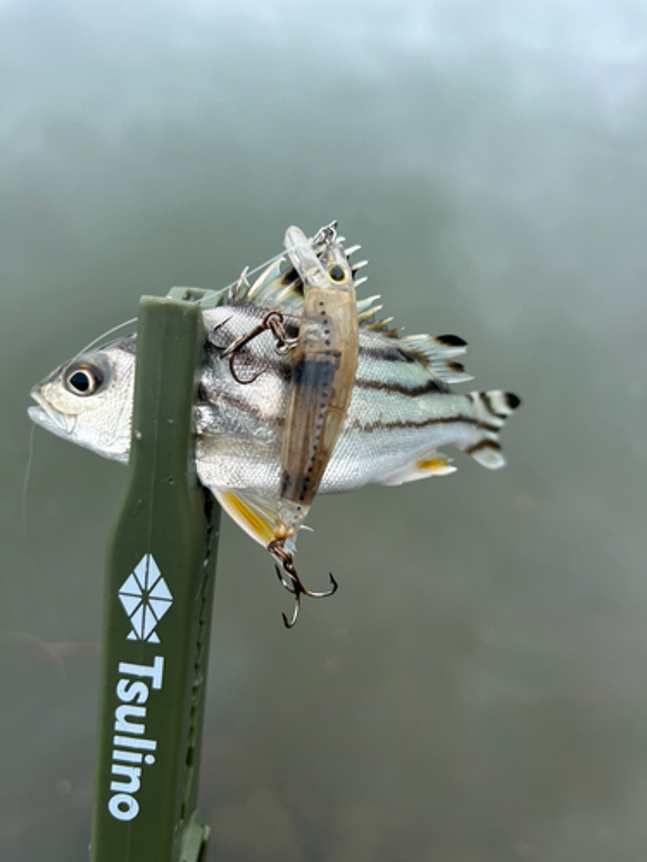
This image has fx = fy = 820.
the fish at (259, 409) maximum length (mm) = 120
width across the treble hook at (294, 581) (mm) = 12
the fishing lure at (311, 385) len (mm) = 95
the fishing lure at (311, 385) camera depth (mm) = 190
sensor-to-treble hook at (294, 581) distance (mm) = 192
